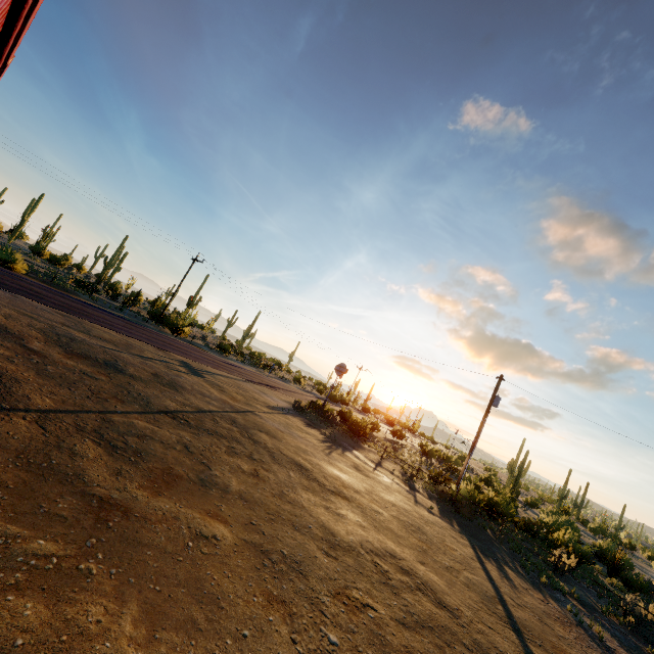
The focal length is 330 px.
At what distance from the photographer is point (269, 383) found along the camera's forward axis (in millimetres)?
31422

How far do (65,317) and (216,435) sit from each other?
1065 cm

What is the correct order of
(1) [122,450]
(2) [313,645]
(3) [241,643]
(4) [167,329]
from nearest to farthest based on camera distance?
(3) [241,643] → (2) [313,645] → (1) [122,450] → (4) [167,329]

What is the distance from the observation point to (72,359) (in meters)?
10.5

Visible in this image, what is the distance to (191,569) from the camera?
461 cm

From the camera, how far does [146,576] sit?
413cm

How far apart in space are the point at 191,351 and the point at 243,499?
817 inches

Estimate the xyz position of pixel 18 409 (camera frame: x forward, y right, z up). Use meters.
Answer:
(6.35, -5.98, -1.60)

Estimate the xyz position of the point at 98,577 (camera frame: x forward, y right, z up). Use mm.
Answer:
(3797, -2652, -2913)

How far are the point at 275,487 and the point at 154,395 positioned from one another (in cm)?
535

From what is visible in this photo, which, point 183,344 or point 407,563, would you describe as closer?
point 407,563

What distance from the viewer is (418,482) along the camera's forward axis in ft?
66.8

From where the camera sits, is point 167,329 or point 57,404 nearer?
point 57,404

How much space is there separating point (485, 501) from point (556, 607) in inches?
427

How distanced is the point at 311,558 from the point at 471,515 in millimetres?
14400

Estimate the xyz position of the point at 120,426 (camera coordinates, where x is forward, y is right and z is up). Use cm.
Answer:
(771, -488, -235)

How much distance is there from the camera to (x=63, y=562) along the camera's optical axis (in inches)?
148

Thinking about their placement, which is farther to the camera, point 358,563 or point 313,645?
point 358,563

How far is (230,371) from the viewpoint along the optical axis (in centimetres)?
2545

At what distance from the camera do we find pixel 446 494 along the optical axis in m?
18.4

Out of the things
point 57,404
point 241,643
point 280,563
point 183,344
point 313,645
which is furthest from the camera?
point 183,344

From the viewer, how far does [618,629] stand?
38.4ft

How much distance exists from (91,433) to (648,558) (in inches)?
4040
